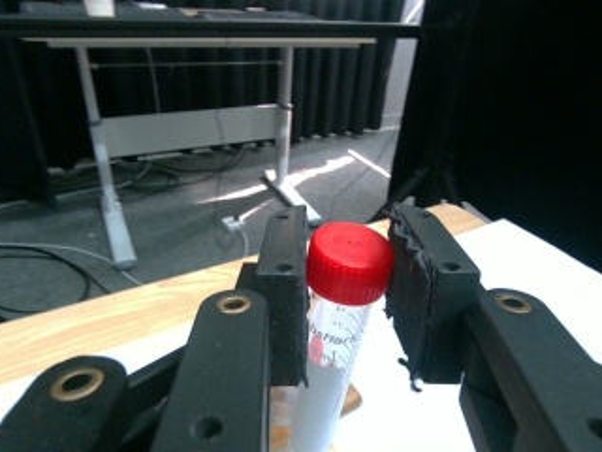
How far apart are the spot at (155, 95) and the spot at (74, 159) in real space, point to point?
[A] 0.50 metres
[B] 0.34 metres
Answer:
A
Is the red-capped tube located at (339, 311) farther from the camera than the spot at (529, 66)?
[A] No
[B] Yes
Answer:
A
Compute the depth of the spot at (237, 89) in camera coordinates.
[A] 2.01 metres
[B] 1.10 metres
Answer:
A
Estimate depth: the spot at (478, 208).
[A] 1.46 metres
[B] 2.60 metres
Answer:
A
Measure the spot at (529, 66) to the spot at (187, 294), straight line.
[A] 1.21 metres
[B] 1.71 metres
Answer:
A
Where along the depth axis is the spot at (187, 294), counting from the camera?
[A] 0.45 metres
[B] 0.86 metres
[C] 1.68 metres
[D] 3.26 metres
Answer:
A
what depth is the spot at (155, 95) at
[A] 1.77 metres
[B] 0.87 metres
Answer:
A
